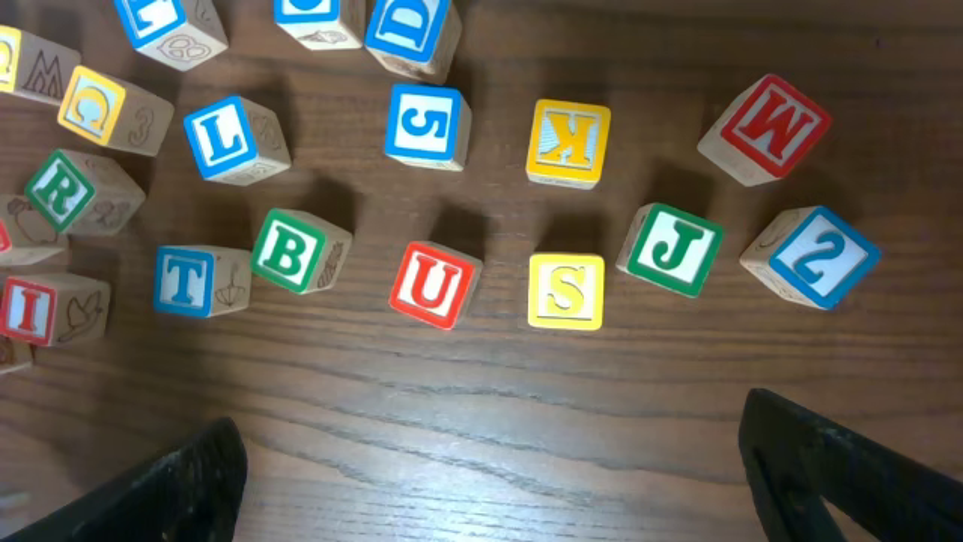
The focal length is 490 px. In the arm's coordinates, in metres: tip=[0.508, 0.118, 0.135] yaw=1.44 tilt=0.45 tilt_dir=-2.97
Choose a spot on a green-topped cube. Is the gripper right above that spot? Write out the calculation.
Green-topped cube: at (670, 249)
Where the gripper would land: (520, 342)
Offset right in the picture ≈ 0.061 m
Offset up in the picture ≈ 0.043 m
Picture right, in the arm's axes = (cos(yaw), sin(yaw)) = (cos(1.44), sin(1.44)) = (0.130, 0.991)
Picture up, in the arm's axes = (-sin(yaw), cos(yaw)) = (-0.991, 0.130)
Move = offset right · picture right + offset up · picture up = 0.061 · (0.130, 0.991) + 0.043 · (-0.991, 0.130) = (-0.035, 0.066) m
Goal = tip + move = (0.508, 0.118) + (-0.035, 0.066) = (0.473, 0.184) m
Length of the move = √((-0.035)² + 0.066²) = 0.075 m
Lined up (within 0.02 m)? 0.075 ≥ 0.02, so no
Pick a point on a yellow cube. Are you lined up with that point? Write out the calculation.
Yellow cube: at (566, 276)
Where the gripper would land: (520, 342)
Offset right in the picture ≈ 0.020 m
Offset up in the picture ≈ 0.033 m
Picture right, in the arm's axes = (cos(yaw), sin(yaw)) = (cos(1.44), sin(1.44)) = (0.130, 0.991)
Picture up, in the arm's axes = (-sin(yaw), cos(yaw)) = (-0.991, 0.130)
Move = offset right · picture right + offset up · picture up = 0.020 · (0.130, 0.991) + 0.033 · (-0.991, 0.130) = (-0.030, 0.024) m
Goal = tip + move = (0.508, 0.118) + (-0.030, 0.024) = (0.478, 0.142) m
Length of the move = √((-0.030)² + 0.024²) = 0.038 m
Lined up (within 0.02 m)? 0.038 ≥ 0.02, so no
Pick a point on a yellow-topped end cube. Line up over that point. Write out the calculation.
Yellow-topped end cube: at (95, 97)
Where the gripper would land: (520, 342)
Offset right in the picture ≈ -0.196 m
Offset up in the picture ≈ 0.115 m
Picture right, in the arm's axes = (cos(yaw), sin(yaw)) = (cos(1.44), sin(1.44)) = (0.130, 0.991)
Picture up, in the arm's axes = (-sin(yaw), cos(yaw)) = (-0.991, 0.130)
Move = offset right · picture right + offset up · picture up = -0.196 · (0.130, 0.991) + 0.115 · (-0.991, 0.130) = (-0.139, -0.179) m
Goal = tip + move = (0.508, 0.118) + (-0.139, -0.179) = (0.369, -0.061) m
Length of the move = √((-0.139)² + (-0.179)²) = 0.227 m
Lined up before the move (within 0.02 m)? 0.227 ≥ 0.02, so no
